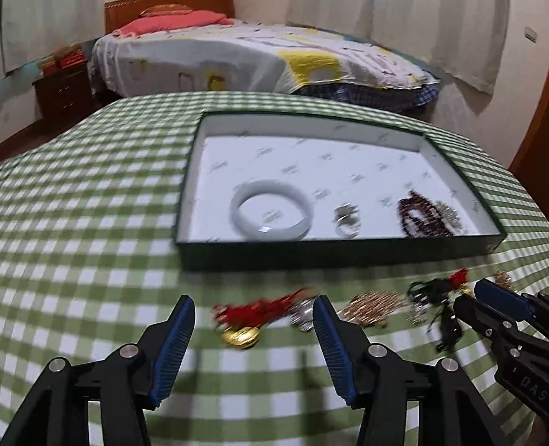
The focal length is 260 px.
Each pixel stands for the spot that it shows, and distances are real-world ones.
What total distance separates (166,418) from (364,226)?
8.38 inches

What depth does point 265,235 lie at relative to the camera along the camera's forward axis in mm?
197

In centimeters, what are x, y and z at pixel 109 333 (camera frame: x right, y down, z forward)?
(-10.6, 7.1, 13.1)

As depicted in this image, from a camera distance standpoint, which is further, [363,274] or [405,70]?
[405,70]

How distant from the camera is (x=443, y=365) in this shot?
6.4 cm

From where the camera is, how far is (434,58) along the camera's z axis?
1144mm

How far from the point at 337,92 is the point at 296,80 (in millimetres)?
191

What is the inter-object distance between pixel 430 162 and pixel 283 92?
347 millimetres

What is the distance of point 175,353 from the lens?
83mm

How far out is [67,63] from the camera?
1157mm

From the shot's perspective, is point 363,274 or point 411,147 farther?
point 411,147

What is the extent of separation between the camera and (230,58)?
574 millimetres

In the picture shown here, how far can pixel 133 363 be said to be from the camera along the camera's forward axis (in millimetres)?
64

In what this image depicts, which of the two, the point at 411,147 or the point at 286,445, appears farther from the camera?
the point at 411,147

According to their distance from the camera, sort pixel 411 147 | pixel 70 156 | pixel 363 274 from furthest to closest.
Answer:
1. pixel 411 147
2. pixel 70 156
3. pixel 363 274

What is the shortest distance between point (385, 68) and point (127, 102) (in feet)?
3.396

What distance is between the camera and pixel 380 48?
4.330ft

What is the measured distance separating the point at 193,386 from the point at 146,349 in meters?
0.067

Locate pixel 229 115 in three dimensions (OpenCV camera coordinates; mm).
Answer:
(-53, -133, 296)

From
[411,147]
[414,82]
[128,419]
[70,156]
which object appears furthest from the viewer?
[414,82]

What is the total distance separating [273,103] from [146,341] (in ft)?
1.560

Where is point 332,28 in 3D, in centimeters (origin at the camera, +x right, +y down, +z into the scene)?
(47.1, -148.4, 152.2)

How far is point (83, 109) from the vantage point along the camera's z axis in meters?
1.454
